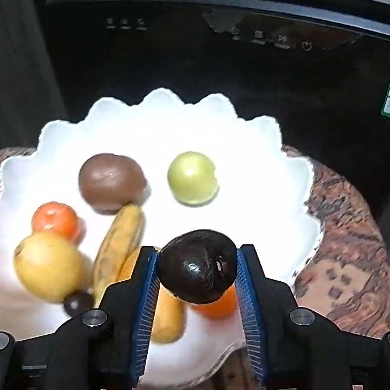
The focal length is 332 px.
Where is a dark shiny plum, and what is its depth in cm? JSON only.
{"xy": [198, 267], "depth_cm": 10.6}
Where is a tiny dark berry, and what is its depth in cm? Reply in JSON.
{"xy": [77, 303], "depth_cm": 22.5}
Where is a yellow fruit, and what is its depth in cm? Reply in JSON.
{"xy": [49, 265], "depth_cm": 21.7}
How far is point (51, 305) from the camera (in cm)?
23.8
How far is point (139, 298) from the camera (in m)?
0.087
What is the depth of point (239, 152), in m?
0.309
